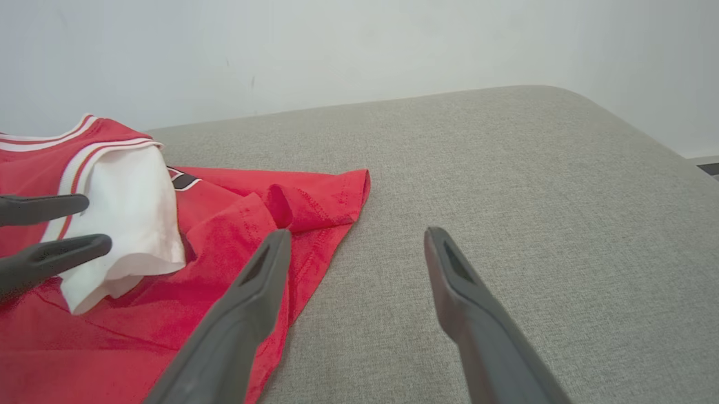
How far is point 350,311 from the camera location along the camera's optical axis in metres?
0.20

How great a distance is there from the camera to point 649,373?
155 millimetres

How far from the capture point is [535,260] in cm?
21.1

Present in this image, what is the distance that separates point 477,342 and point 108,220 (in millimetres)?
228

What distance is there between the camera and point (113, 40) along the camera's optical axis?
0.57 meters

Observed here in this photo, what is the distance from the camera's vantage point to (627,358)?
161mm

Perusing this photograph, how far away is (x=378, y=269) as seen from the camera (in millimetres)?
216

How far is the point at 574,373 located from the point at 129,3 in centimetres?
71.7

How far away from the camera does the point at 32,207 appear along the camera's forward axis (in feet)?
0.59

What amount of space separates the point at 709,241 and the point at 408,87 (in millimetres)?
503

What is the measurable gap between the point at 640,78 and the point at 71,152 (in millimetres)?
871

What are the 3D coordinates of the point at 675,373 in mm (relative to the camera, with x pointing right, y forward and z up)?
(161, 153, -86)

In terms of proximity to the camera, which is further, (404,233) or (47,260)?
(404,233)

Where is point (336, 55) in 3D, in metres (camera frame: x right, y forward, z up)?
(-0.038, 0.598, 0.249)

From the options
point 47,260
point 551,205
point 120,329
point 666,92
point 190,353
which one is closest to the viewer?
point 190,353

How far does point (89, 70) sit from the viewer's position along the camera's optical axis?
590 millimetres

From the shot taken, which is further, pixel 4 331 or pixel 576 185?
pixel 576 185

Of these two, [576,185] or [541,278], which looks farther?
[576,185]

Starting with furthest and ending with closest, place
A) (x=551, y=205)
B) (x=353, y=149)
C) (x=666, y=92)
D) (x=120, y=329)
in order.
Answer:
(x=666, y=92) > (x=353, y=149) > (x=551, y=205) > (x=120, y=329)

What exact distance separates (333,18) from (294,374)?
1.815 ft

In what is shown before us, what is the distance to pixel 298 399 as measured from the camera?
0.535 feet

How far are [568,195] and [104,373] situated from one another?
32.8cm

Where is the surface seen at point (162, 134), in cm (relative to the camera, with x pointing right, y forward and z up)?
(-24.1, 42.4, 8.2)
